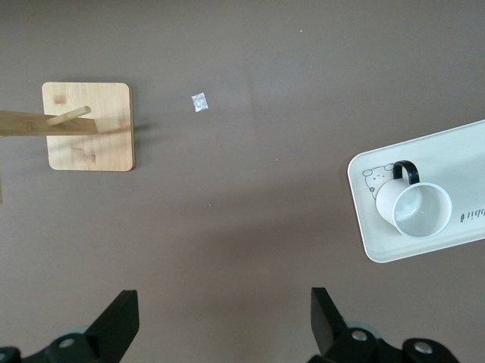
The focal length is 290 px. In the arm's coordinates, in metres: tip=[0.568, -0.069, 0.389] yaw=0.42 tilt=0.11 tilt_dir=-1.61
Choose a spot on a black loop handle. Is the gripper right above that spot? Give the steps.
Black loop handle: at (413, 175)
Going straight down, the gripper lands at: (249, 179)
Offset right in the image ~ 0.271 m
Offset up in the image ~ 0.011 m
Image right, in the arm's axes = (cos(yaw), sin(yaw)) = (cos(0.42), sin(0.42)) = (0.913, 0.408)
Image up, in the arm's axes = (-sin(yaw), cos(yaw)) = (-0.408, 0.913)
Move = offset right * image right + offset up * image up = 0.271 * (0.913, 0.408) + 0.011 * (-0.408, 0.913) = (0.243, 0.121) m
Target = tip + move = (0.568, -0.069) + (0.243, 0.121) = (0.811, 0.052) m
Length of the move = sqrt(0.243**2 + 0.121**2) = 0.271 m
Lined up (within 0.02 m)? 0.271 >= 0.02, so no
